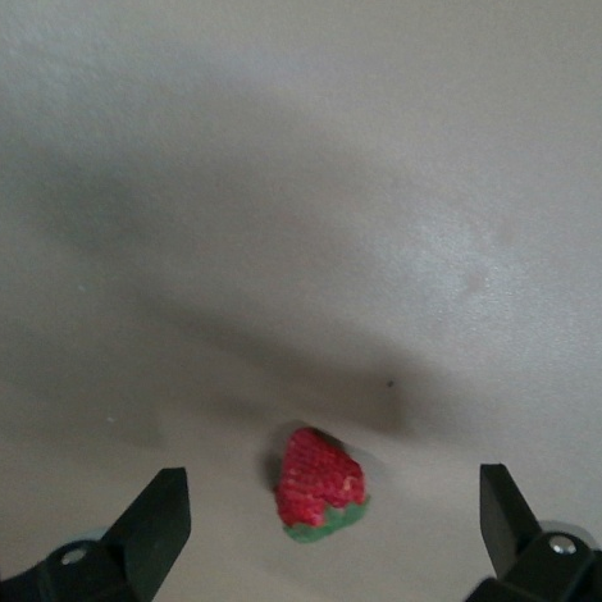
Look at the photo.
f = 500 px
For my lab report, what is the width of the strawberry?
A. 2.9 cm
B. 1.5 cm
A
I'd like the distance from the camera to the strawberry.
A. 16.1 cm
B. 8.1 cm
A
